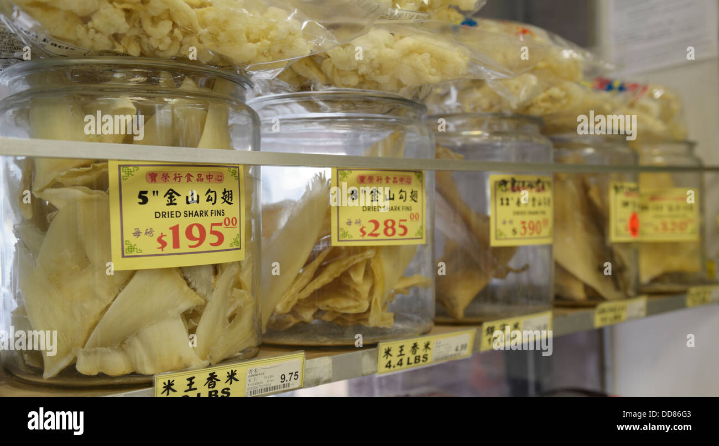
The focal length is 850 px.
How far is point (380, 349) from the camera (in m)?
0.78
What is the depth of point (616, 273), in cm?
106.8
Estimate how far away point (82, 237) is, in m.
0.66
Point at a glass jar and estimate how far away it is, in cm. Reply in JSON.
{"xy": [314, 244], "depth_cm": 78.5}
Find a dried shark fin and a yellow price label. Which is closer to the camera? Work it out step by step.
Dried shark fin: pixel (293, 244), depth ~ 78.4 cm
Yellow price label: pixel (236, 378), depth ~ 70.0 cm
Comparison: 70.0 < 78.4
Answer: yellow price label
